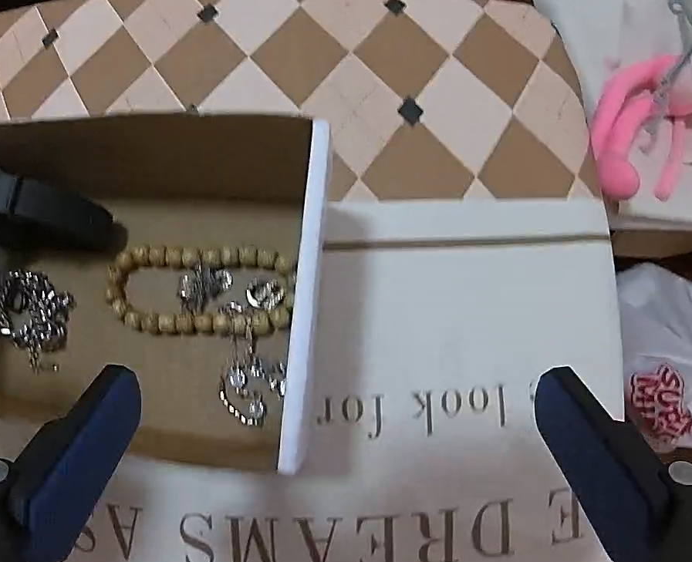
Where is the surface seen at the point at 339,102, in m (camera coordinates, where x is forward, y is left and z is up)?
(0.243, 0.003, 0.096)

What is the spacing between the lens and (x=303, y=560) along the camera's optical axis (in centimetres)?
18.4

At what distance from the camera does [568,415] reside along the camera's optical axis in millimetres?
94

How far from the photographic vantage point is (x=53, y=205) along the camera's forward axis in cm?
17.9

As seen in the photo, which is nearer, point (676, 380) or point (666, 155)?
point (676, 380)

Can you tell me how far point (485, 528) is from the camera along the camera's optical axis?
7.48 inches

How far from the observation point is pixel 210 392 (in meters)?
0.201

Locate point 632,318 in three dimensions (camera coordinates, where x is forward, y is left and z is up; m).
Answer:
(0.567, -0.391, -0.060)

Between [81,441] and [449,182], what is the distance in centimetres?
20.3

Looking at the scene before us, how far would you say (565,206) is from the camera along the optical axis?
23.2cm

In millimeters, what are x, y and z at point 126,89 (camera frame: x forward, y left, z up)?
(243, 130, 111)

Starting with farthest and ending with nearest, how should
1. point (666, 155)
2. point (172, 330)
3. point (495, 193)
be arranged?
point (666, 155) > point (495, 193) > point (172, 330)

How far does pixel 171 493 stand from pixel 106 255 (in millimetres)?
119

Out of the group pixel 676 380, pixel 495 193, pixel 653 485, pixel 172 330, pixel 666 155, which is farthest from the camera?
pixel 666 155

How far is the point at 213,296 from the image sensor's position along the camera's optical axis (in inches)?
8.24

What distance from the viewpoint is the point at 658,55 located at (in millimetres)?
565

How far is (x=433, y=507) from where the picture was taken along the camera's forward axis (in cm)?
19.3

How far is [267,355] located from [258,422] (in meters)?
0.030

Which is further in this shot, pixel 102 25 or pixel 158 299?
pixel 102 25

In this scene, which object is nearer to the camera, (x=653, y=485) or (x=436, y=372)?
(x=653, y=485)

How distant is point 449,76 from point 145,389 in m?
0.231

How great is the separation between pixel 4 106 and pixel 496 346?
329mm

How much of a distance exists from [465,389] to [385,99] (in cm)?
15.6
